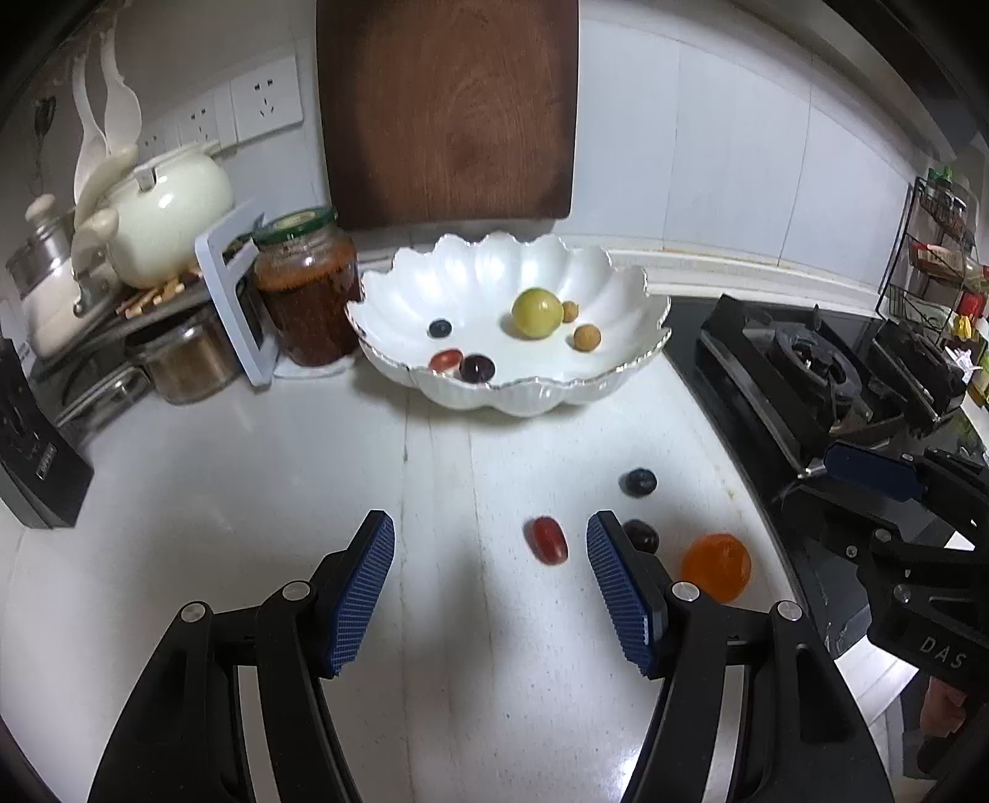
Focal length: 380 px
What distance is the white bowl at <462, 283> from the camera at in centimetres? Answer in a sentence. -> The white bowl at <462, 283> is at a depth of 41.1cm.
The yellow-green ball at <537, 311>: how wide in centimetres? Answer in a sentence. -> A grasp on the yellow-green ball at <537, 311> requires a jaw opening of about 4.7cm.
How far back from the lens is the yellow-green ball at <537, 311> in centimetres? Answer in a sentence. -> The distance from the camera to the yellow-green ball at <537, 311> is 33.4cm.
